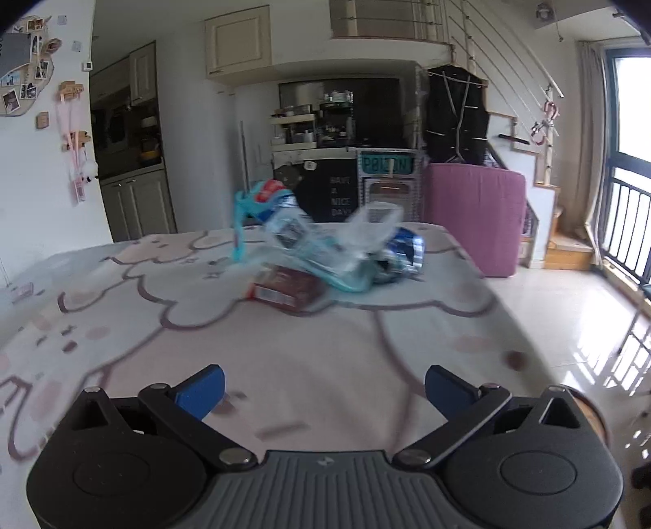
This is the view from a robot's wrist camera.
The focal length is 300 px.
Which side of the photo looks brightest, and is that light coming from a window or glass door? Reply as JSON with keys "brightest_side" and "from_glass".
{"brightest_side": "right", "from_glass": true}
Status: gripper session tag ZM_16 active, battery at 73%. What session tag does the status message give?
The session tag is ZM_16.
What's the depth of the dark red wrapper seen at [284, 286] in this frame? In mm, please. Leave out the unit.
368
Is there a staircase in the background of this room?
Yes, there is.
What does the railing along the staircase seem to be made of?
Metal, by the look of it
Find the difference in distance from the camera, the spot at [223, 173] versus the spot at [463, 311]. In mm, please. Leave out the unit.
1779
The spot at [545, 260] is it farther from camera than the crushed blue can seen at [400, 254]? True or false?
true
